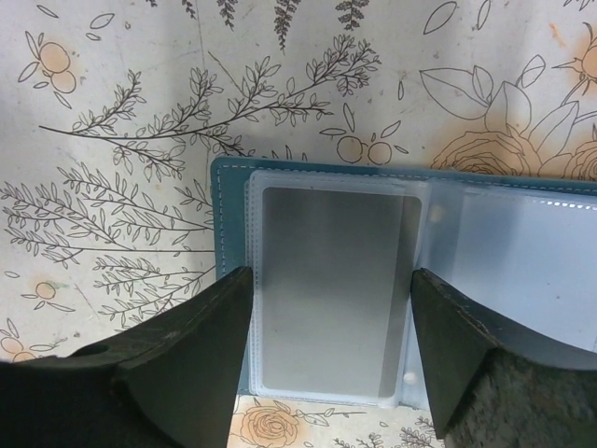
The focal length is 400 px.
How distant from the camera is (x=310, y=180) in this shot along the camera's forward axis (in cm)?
14.0

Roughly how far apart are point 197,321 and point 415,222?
8.0 cm

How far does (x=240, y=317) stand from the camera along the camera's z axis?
132 mm

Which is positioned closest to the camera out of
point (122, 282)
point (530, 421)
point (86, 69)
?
point (530, 421)

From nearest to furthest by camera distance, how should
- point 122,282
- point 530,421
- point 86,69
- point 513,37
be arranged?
point 530,421 < point 513,37 < point 86,69 < point 122,282

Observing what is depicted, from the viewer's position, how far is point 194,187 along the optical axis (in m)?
0.153

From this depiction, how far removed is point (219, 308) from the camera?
4.33 inches

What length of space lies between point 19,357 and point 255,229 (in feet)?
0.434

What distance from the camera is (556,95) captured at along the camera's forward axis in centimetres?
12.4

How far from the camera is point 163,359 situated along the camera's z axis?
76mm

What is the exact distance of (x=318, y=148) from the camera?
0.141 meters

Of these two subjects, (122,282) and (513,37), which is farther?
(122,282)

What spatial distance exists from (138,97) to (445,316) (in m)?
0.123

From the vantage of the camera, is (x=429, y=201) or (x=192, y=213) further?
(x=192, y=213)

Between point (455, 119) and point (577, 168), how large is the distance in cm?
4.6

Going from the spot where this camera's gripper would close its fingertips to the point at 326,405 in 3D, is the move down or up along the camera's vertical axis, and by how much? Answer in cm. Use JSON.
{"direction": "down", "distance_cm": 6.1}

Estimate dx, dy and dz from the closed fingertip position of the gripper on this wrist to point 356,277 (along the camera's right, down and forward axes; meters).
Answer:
(0.009, 0.000, -0.001)

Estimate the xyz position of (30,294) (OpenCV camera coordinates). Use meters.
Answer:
(-0.113, 0.030, 0.179)

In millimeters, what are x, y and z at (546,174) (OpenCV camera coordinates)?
(86, -17, 133)

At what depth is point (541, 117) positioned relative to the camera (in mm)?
127

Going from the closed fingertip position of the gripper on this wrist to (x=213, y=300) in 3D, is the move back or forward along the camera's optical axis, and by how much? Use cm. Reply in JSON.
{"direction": "back", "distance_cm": 3.6}

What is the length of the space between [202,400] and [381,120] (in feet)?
0.327

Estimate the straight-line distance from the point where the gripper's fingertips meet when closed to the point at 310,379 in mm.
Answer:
49

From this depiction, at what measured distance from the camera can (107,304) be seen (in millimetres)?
176

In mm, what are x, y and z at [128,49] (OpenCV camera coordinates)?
(-56, -58, 139)

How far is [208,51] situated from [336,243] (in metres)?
0.077

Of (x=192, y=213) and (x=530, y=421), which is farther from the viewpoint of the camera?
(x=192, y=213)
